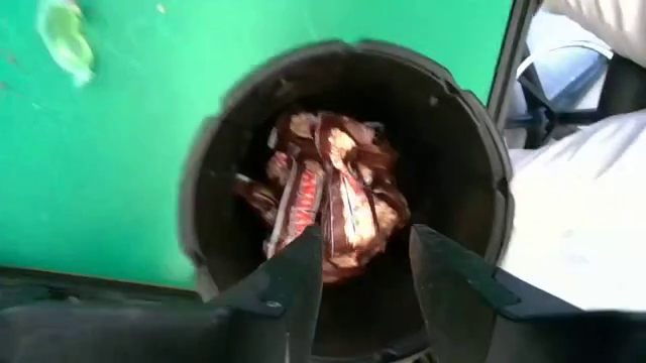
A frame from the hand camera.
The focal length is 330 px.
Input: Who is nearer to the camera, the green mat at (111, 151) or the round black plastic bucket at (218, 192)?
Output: The round black plastic bucket, by the look of it.
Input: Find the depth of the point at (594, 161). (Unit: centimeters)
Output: I'd estimate 51.0 centimeters.
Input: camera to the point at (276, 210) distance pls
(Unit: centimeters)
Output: 24.3 centimeters from the camera.
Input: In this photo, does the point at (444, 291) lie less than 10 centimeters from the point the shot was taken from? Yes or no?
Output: yes
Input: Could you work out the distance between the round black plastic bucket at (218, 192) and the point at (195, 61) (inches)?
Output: Estimated: 5.5 inches.
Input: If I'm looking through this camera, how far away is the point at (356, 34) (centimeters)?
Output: Maybe 28.1 centimeters.
